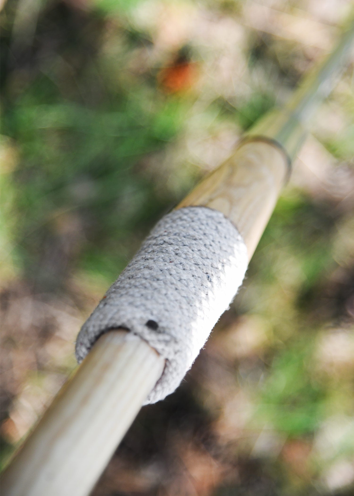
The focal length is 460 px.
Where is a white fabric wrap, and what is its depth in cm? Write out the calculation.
Pixel: (174, 290)
Opposite edges: (80, 360), (224, 217)
Span in the image = √((224 - 80)² + (360 - 217)²) = 203 px
Actual span ≈ 8.0 cm
Distance = focal length × actual span / span in the image = 460 × 8.0 / 203 = 18.1 cm
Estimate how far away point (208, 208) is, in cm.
21.1
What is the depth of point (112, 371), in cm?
15.2
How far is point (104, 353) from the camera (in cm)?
15.7
